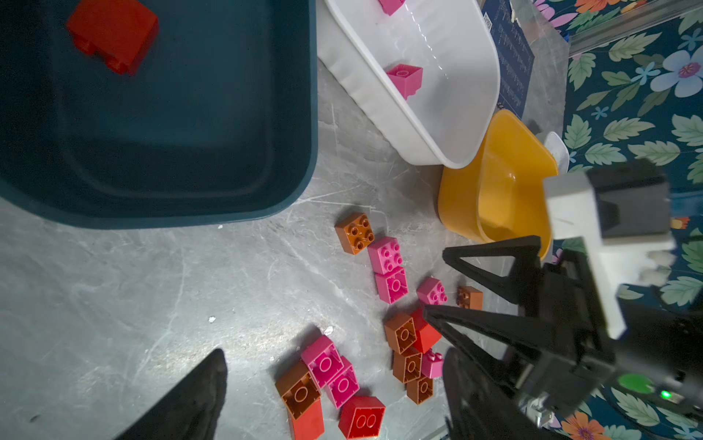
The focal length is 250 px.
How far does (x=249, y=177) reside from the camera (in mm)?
211

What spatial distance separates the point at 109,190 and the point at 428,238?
1.105 feet

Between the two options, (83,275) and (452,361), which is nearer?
(452,361)

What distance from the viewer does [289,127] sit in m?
0.197

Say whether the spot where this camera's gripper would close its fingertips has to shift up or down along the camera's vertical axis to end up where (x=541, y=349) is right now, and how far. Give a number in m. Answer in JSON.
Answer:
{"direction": "down", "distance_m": 0.021}

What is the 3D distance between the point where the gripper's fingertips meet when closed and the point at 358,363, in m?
0.228

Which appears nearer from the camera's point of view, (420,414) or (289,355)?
(289,355)

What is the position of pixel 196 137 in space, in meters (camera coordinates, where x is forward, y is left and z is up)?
(0.190, 0.112, 0.061)

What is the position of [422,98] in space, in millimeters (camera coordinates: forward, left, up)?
(319, -106, 149)

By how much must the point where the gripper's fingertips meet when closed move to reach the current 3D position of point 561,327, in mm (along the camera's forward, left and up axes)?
(56, -136, -11)

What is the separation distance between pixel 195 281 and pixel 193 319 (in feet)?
0.096

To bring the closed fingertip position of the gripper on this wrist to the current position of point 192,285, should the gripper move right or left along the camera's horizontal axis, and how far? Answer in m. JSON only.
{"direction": "left", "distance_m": 0.120}

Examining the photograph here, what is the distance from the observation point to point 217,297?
0.682ft

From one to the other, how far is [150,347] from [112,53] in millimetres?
190

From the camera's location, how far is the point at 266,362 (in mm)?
235

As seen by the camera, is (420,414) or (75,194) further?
(420,414)

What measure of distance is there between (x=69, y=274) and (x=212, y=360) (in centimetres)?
15.2

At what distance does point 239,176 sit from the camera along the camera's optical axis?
207mm

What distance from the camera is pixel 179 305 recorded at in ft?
0.636

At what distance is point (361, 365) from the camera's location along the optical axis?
0.297 metres

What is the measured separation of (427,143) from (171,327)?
0.269m

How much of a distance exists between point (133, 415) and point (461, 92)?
452mm

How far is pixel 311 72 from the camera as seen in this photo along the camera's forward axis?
6.62 inches

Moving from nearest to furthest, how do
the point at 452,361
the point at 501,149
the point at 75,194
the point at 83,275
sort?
1. the point at 452,361
2. the point at 75,194
3. the point at 83,275
4. the point at 501,149

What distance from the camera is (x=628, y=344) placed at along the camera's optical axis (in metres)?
0.148

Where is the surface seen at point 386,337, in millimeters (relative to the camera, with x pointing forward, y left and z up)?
(316, -58, -140)

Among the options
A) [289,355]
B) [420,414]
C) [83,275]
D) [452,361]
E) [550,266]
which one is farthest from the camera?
[420,414]
